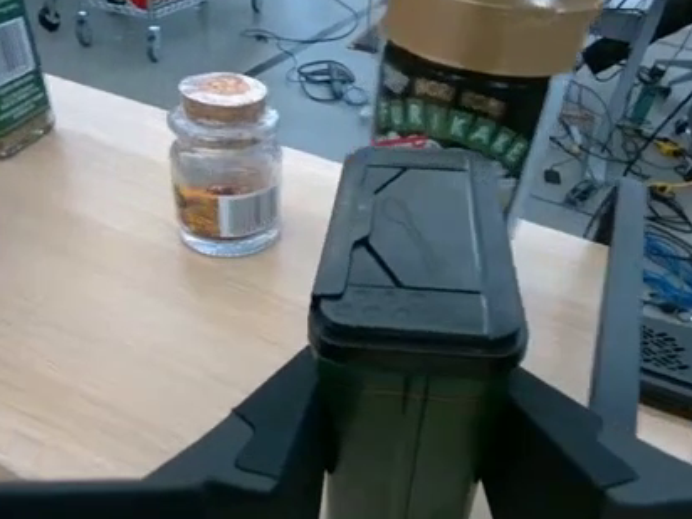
What depth would a depth sensor at the camera report for the pale wooden shelf at <98, 358>?
a. 17 cm
b. 26 cm
c. 11 cm
Answer:
a.
how far away is the dark rectangular box at <410, 308> from the camera in this shot
a. 7 cm
b. 13 cm
Answer:
a.
Based on this photo, what's the distance between the pale wooden shelf at <98, 358> and the dark rectangular box at <410, 308>?
a. 9 cm
b. 13 cm
Answer:
b.
From this vantage point, how far off is pixel <73, 5>?
a. 319 cm
b. 154 cm
c. 660 cm
d. 1365 cm
Answer:
a.
From the camera's viewpoint, is pixel <546, 508> closer in than pixel <467, 177>?
a. No
b. Yes
Answer:
b.
What's the z-distance of pixel <4, 168> from the camera?
a. 25 cm
b. 35 cm
c. 17 cm
d. 51 cm
Answer:
a.
I want to know how far pixel <293, 241> is from the camera.
a. 6 cm
b. 22 cm
c. 12 cm
Answer:
b.
Which of pixel <318, 447> and pixel <54, 447> is the camera farther from?
a. pixel <318, 447>
b. pixel <54, 447>
Answer:
b.
